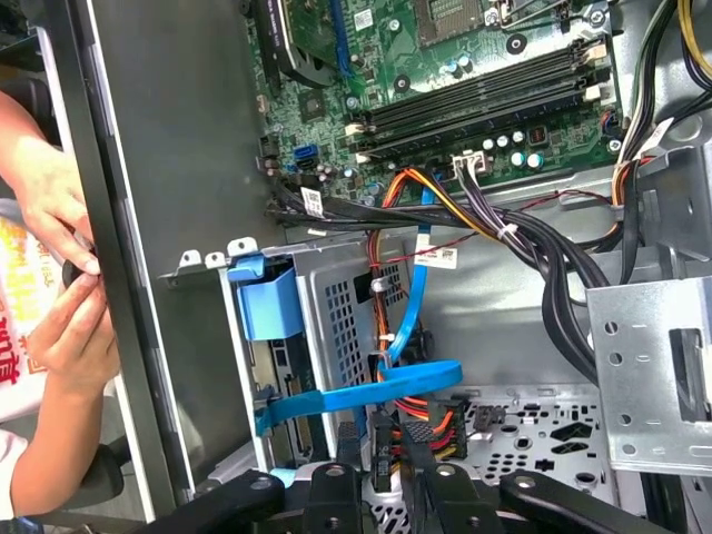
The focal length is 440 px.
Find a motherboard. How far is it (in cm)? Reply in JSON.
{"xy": [376, 88], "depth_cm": 30.9}
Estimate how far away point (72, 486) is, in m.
0.598
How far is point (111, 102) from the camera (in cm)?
21.4
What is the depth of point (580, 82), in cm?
24.3
